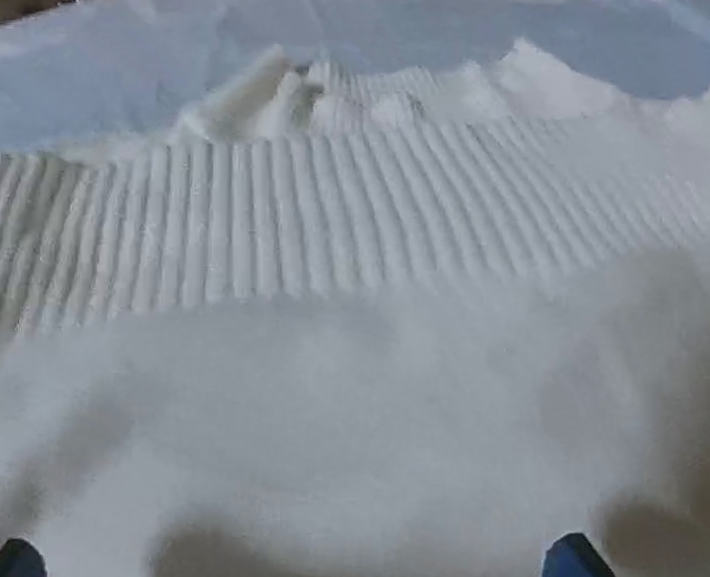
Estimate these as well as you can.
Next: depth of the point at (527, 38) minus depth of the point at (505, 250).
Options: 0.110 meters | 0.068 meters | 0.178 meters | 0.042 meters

0.110 meters

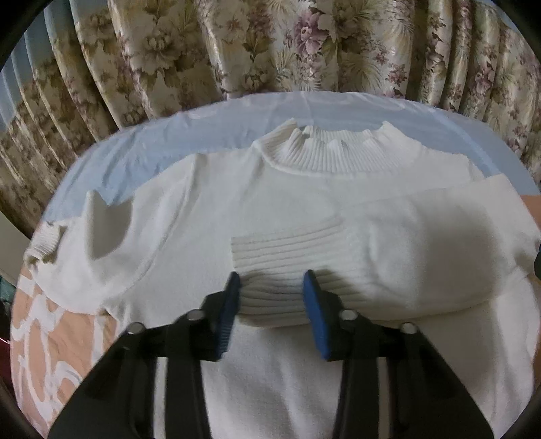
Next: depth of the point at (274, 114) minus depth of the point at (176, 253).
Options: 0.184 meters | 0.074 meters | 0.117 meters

0.117 meters

